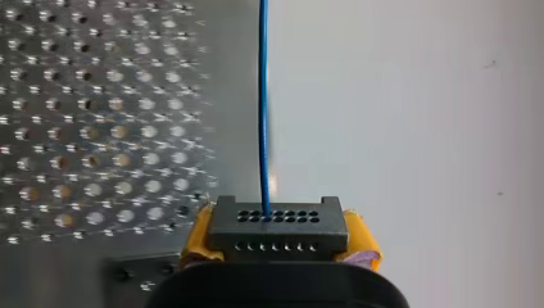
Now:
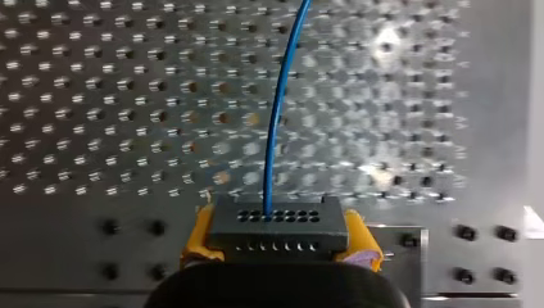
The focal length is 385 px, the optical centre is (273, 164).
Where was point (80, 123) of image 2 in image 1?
out of view
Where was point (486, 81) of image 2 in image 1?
[230, 117]
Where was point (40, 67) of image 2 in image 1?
out of view
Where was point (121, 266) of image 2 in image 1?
out of view
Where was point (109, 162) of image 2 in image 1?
out of view
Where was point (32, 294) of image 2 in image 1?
out of view
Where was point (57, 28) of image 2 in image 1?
out of view
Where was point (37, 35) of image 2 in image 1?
out of view
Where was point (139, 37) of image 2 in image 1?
out of view
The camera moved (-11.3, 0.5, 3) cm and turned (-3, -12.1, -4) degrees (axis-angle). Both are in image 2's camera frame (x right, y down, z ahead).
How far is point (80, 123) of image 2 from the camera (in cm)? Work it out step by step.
In image 1: out of view, so can't triangulate
Estimated depth ≈ 25.2 cm
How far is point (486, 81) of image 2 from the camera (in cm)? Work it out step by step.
In image 1: (230, 117)
Lens distortion: small
Corrected for the turn = (230, 117) rotated by (3, 12.1, 4) degrees = (316, 96)
Disparity in x = 316 − 486 = -170 px
Pixels from centre = 316 − 273 = 43 px
Depth = (focal length × move right − pixels from centre × move ahead) / disparity = (385 × (-11.3) − 43 × 3) / (-170) = (-4350.5 − 129) / (-170) = -4479.5 / (-170) = 26.4 cm
